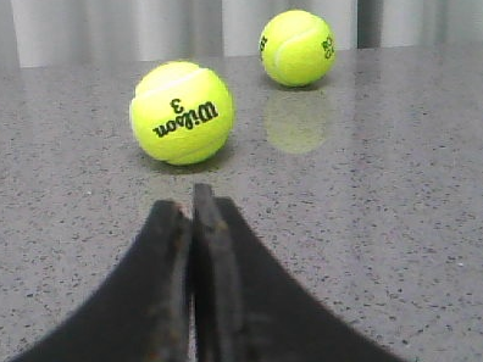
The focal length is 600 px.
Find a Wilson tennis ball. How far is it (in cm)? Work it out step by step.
Location: (295, 40)
Endpoints: (297, 10), (297, 85)
Size in pixels = 85 - 10 = 75 px
Actual size ≈ 6.7 cm
Distance = focal length × actual size / size in pixels = 600 × 6.7 / 75 = 53.6 cm
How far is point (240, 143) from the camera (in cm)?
42.7
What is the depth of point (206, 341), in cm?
9.9
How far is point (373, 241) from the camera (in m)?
0.30
